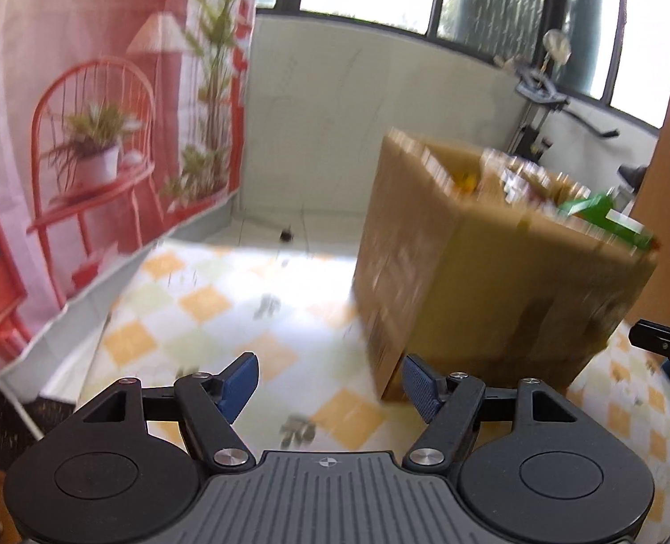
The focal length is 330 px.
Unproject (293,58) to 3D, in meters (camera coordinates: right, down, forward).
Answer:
(-0.188, -0.987, 1.292)

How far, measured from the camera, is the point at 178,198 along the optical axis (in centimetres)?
104.1

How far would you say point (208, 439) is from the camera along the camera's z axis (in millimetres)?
64

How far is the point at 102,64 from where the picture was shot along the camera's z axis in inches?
21.22

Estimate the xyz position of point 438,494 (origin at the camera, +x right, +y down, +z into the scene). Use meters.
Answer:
(0.019, 0.039, 0.047)

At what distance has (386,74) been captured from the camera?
4.521 ft

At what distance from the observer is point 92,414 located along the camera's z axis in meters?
0.065

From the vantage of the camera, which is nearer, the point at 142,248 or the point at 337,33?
the point at 142,248

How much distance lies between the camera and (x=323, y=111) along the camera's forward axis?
1461mm

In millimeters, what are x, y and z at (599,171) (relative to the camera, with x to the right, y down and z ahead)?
(1174, -462, 1077)

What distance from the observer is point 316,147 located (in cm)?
156.8

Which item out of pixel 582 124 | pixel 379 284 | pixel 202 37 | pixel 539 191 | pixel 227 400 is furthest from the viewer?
pixel 582 124

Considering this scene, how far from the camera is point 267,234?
58.71 inches

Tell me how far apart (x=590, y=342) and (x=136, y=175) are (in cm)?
108.8

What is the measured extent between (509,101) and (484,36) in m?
0.431

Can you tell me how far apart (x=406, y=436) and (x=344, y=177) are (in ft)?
5.045

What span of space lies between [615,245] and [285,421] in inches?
13.37

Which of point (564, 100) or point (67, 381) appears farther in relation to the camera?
point (564, 100)

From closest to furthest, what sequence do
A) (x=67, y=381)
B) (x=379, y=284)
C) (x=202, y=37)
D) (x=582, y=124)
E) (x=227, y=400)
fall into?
(x=227, y=400)
(x=379, y=284)
(x=67, y=381)
(x=202, y=37)
(x=582, y=124)

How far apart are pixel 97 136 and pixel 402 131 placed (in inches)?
54.11

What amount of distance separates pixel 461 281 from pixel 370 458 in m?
0.181

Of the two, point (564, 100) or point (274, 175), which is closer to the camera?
point (564, 100)

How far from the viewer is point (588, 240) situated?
20.4 centimetres
